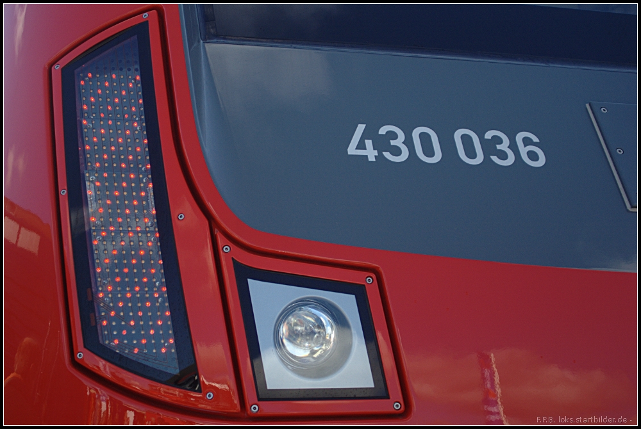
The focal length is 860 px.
line length the light panel frame at 315,278 to the headlight lens at 313,337 (inches) = 2.8
estimated depth of the headlight lens at 313,337 (inches) = 39.5
the led light array at 122,211 overall length (inches) = 14.4
breadth of the headlight lens at 313,337 (inches) = 3.5
